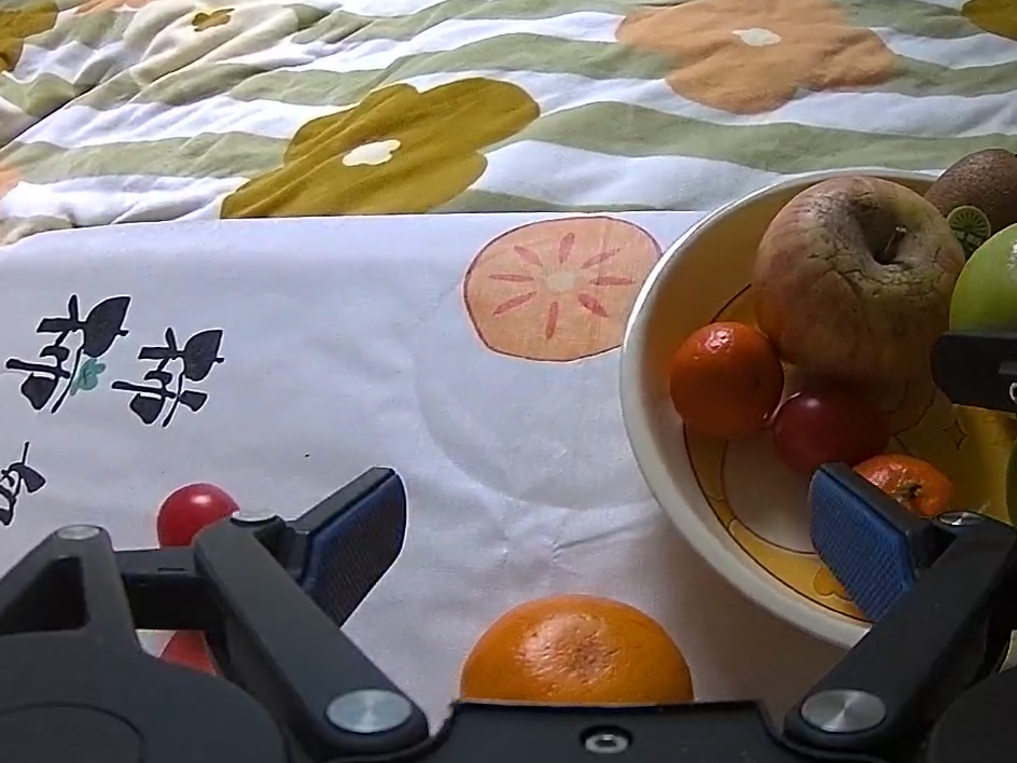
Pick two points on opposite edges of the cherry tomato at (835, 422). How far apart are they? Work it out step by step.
Actual size ≈ 3.5 cm
Edge pixels: (773, 434), (885, 414)
Apparent size = √((885 - 773)² + (434 - 414)²) = 114 px
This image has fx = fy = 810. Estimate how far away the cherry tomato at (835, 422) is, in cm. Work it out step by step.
Distance = focal length · actual size / apparent size = 810 · 3.5 / 114 = 24.9 cm
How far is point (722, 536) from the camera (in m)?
0.215
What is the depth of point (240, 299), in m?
0.327
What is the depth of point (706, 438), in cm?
25.2
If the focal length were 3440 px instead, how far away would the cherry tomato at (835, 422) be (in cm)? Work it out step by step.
Distance = focal length · actual size / apparent size = 3440 · 3.5 / 114 = 105.6 cm
